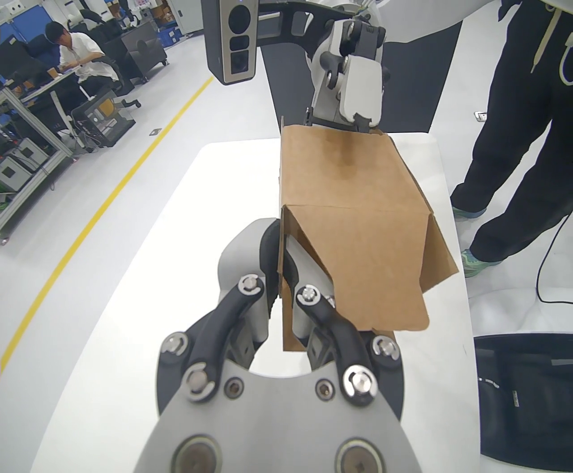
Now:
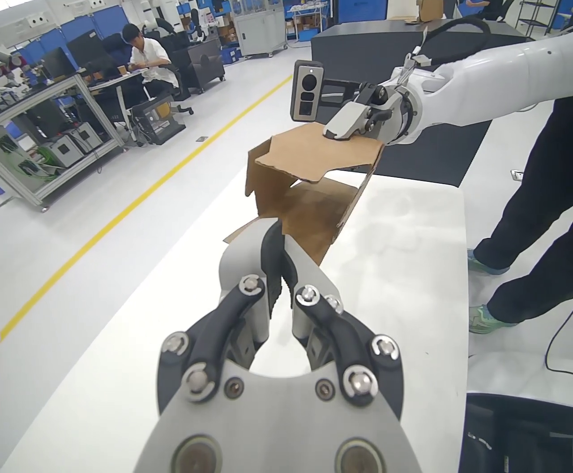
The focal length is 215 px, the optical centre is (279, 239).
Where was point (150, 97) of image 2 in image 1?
[90, 97]
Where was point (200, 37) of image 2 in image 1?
[133, 22]
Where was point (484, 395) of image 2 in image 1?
[483, 337]
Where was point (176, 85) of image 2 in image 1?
[116, 78]
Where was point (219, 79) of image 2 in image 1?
[162, 64]
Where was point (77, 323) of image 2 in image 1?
[66, 352]
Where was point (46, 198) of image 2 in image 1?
[4, 229]
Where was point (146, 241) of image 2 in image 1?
[118, 252]
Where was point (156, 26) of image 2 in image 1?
[81, 19]
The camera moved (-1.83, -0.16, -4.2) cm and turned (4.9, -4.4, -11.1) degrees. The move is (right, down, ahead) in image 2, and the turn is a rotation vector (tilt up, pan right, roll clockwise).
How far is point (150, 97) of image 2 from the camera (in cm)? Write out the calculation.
Match in image 1: (90, 97)
Lens distortion: too large to triangulate
Depth ≈ 252.3 cm
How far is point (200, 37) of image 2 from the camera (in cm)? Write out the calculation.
Match in image 1: (133, 22)
Lens distortion: too large to triangulate
Depth ≈ 375.4 cm
